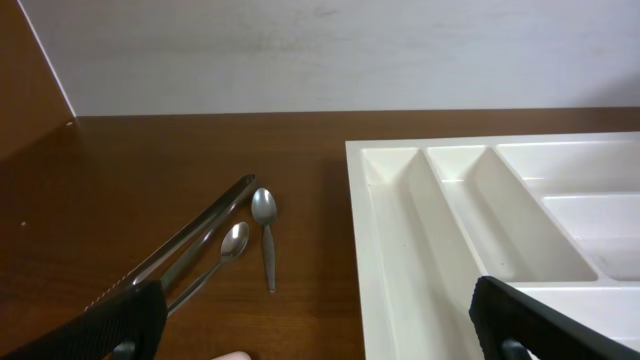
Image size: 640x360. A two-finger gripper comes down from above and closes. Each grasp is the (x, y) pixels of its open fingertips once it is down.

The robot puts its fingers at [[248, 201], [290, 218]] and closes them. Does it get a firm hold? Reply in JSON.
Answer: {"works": true}

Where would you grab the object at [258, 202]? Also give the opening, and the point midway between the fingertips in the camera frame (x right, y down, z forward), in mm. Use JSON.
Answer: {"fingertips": [[244, 217], [284, 208]], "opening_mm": 47, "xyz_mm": [-65, 37, 372]}

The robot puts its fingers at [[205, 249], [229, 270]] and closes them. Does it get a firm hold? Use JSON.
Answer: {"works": false, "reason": "misses"}

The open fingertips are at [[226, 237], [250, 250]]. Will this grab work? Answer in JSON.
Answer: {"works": true}

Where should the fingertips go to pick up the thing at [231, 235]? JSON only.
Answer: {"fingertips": [[219, 238], [252, 253]]}

